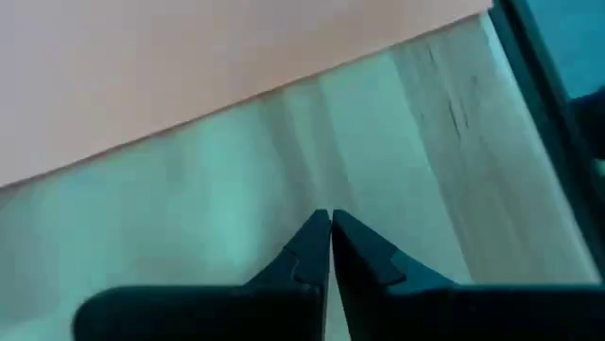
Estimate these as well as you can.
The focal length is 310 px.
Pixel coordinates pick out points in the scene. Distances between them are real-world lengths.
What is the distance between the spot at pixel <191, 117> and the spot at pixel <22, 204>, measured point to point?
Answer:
About 7.2 cm.
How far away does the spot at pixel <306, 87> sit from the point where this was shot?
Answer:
About 13.4 cm.
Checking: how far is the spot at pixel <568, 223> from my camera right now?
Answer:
About 13.5 cm.
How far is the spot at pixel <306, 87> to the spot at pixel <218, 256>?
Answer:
About 7.9 cm.
